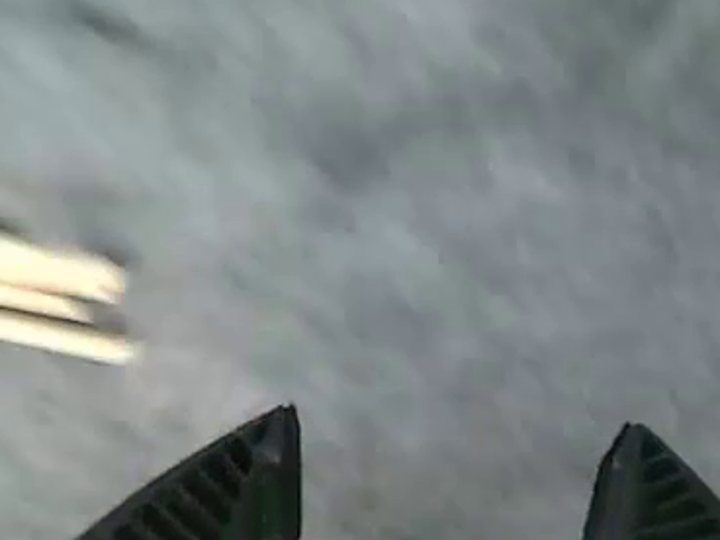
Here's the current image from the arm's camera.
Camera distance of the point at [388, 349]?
0.212 metres
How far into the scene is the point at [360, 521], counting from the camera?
0.228 metres
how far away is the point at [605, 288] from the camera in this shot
0.205 metres
